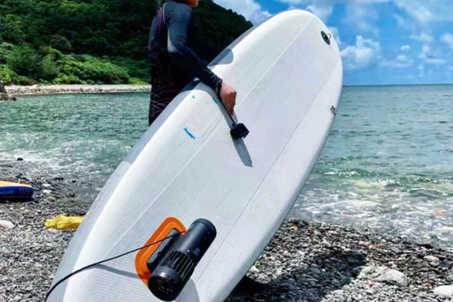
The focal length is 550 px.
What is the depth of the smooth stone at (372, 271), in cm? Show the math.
Edges: (357, 277), (387, 268)
Physical size ≈ 25.6 cm
Size in the image = √((387 − 357)² + (277 − 268)²) = 31 px
Depth = focal length × physical size / size in the image = 550 × 25.6 / 31 = 454.2 cm
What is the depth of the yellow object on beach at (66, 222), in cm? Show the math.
Edges: (45, 221), (80, 223)
Physical size ≈ 35.7 cm
Size in the image = √((80 − 45)² + (223 − 221)²) = 35 px
Depth = focal length × physical size / size in the image = 550 × 35.7 / 35 = 561.0 cm
